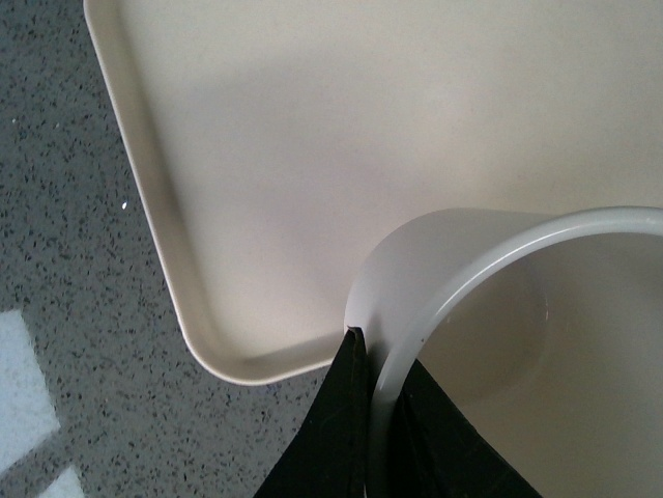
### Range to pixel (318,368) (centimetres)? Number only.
20.6

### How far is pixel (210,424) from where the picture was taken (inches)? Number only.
8.0

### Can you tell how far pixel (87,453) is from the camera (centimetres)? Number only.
19.8

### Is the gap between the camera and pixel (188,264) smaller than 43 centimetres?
Yes

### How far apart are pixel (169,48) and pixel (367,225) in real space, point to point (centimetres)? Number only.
13.2

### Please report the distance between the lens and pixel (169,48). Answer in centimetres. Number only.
20.4

